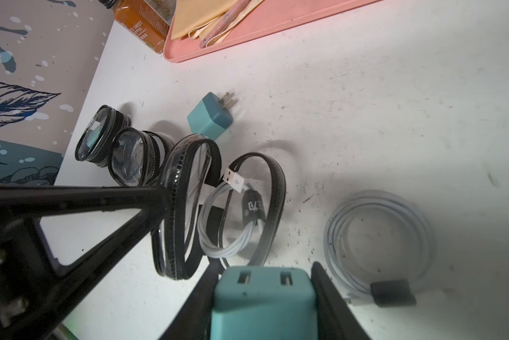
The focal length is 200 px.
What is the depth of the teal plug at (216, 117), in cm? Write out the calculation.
Physical span ≈ 4.5 cm
Opposite edges: (199, 102), (227, 127)
Span in the image = √((227 - 199)² + (127 - 102)²) = 38 px
Depth = focal length × physical span / span in the image = 200 × 4.5 / 38 = 23.7 cm
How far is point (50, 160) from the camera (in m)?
0.506
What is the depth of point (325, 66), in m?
0.210
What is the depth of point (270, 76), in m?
0.241
